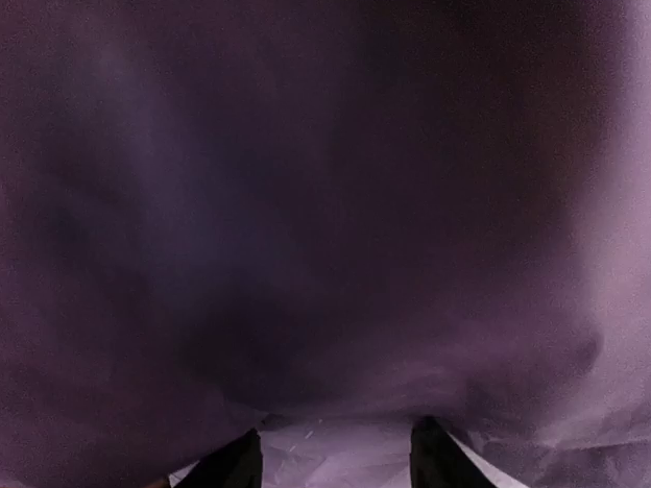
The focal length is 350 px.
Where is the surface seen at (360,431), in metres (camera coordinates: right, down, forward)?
(0.010, 0.054, 0.092)

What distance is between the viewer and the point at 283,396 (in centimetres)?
8.6

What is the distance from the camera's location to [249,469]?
80 millimetres

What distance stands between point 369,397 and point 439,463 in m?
0.026

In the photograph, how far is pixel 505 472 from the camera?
87mm

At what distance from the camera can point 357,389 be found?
0.274 feet

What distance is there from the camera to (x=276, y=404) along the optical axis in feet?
0.288

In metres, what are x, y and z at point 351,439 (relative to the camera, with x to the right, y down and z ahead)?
(0.007, 0.058, 0.093)

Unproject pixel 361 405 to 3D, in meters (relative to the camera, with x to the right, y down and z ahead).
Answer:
(0.009, 0.043, 0.086)

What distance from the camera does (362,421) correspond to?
3.54 inches

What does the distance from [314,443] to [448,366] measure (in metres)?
0.048

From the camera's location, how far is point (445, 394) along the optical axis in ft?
0.274

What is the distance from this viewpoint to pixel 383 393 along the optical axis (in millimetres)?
84

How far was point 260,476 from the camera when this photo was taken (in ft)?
0.292

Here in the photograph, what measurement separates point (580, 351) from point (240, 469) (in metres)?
0.090
